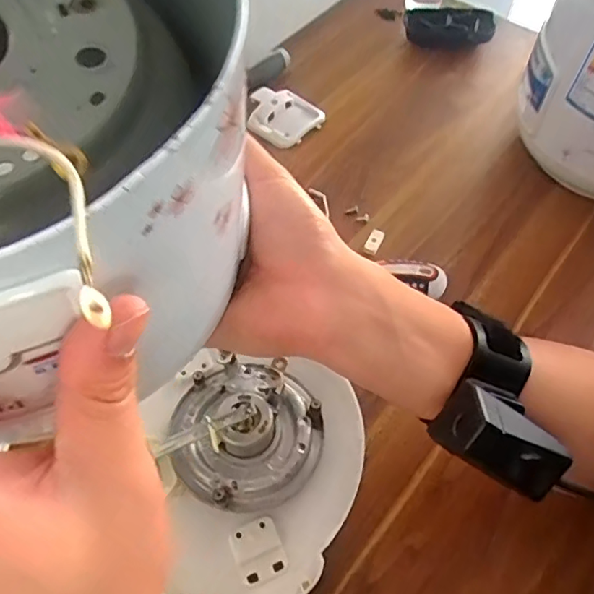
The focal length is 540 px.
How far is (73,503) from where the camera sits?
0.145 metres

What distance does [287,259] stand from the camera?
0.861 ft

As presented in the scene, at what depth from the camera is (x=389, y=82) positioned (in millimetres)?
633

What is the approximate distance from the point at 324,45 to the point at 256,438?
23.05 inches

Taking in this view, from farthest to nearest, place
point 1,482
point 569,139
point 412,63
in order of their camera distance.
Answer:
point 412,63 > point 569,139 > point 1,482

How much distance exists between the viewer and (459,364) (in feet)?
0.910

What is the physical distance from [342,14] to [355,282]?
0.601 meters

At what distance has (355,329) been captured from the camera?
0.259 meters

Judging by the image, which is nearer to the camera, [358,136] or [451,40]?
[358,136]

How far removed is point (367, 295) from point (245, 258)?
0.226 feet

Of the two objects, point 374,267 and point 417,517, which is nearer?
point 374,267

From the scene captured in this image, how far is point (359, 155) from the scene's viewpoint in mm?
573

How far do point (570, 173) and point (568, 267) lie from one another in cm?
9.4

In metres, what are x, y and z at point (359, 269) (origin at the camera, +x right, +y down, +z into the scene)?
(0.031, -0.014, 0.267)

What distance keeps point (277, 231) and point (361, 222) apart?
0.864 feet

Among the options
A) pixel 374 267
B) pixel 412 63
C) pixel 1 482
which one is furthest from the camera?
pixel 412 63

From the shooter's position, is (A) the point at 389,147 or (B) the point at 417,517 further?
(A) the point at 389,147

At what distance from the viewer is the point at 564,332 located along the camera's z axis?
455mm

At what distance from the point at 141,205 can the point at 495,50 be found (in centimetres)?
65.0

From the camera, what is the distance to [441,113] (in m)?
0.619

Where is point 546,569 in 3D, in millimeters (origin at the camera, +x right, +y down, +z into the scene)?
(165, 180, 354)

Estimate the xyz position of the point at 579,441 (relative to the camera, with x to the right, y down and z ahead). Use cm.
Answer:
(15.5, 7.9, 29.3)

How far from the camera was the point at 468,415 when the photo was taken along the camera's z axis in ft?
0.788
